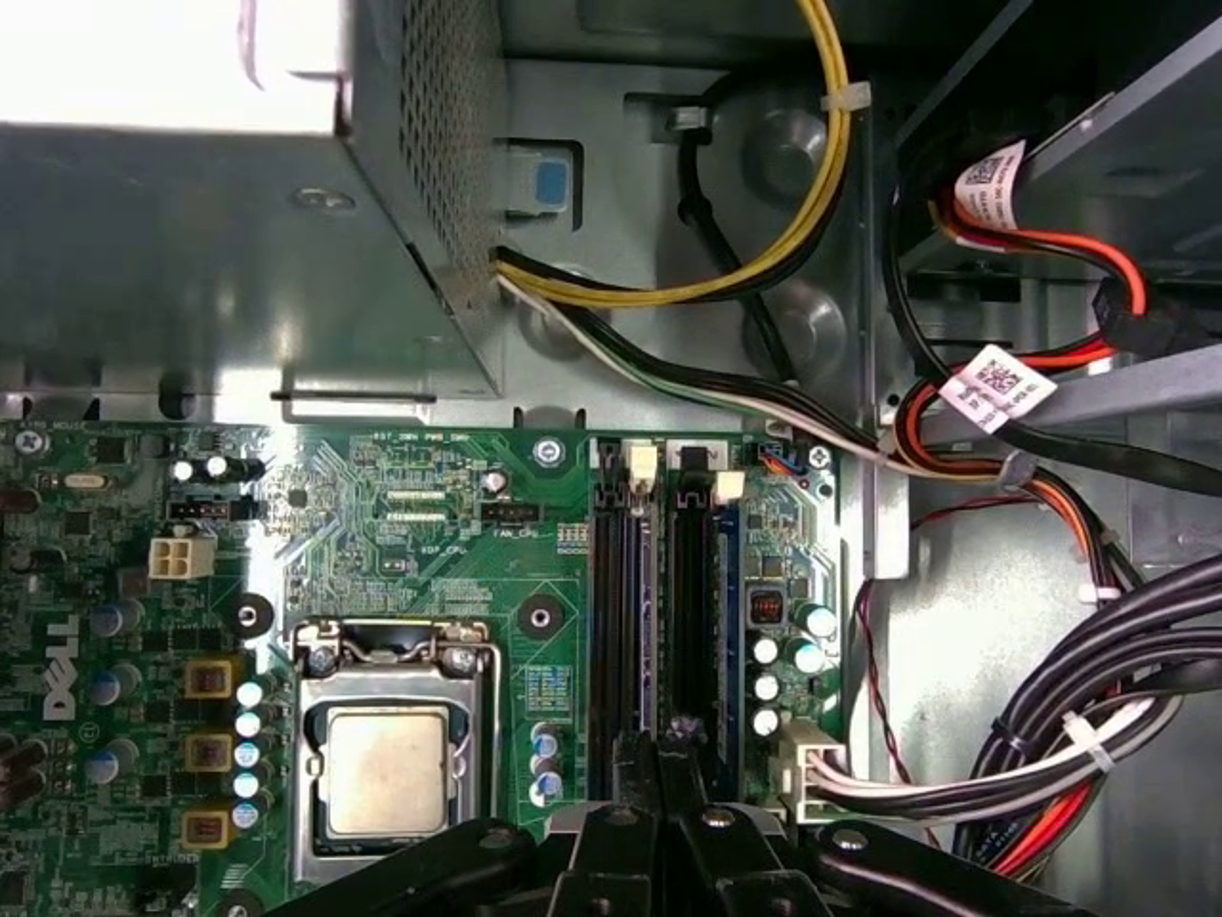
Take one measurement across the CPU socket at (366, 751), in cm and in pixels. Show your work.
Actual span ≈ 5.1 cm
Opposite edges: (294, 751), (499, 751)
Span in the image = 499 − 294 = 205 px
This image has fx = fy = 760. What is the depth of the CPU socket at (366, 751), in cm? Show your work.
Depth = focal length × actual span / span in the image = 760 × 5.1 / 205 = 18.9 cm
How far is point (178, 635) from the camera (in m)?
0.193
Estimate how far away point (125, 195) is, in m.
0.073
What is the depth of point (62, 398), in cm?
20.0
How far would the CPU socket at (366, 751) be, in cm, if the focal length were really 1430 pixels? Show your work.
Depth = focal length × actual span / span in the image = 1430 × 5.1 / 205 = 35.6 cm
